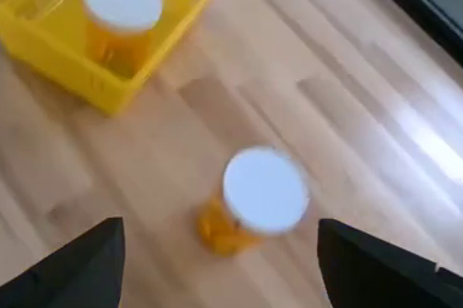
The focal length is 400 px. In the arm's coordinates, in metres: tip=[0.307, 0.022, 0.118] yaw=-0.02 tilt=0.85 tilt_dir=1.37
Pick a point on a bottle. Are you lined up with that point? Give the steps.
Bottle: at (263, 198)
Going straight down, the gripper lands at: (160, 302)
Gap right in the picture ≈ 0.038 m
Gap up in the picture ≈ 0.040 m
Picture right, in the arm's axes = (cos(yaw), sin(yaw)) = (cos(-0.02), sin(-0.02)) = (1.000, -0.020)
Picture up, in the arm's axes = (-sin(yaw), cos(yaw)) = (0.020, 1.000)
Move = gap right × picture right + gap up × picture up = 0.038 × (1.000, -0.020) + 0.040 × (0.020, 1.000) = (0.039, 0.039) m
New position = tip + move = (0.307, 0.022) + (0.039, 0.039) = (0.346, 0.061) m
Length of the move = √(0.039² + 0.039²) = 0.055 m
Lined up (within 0.02 m)? 0.055 ≥ 0.02, so no
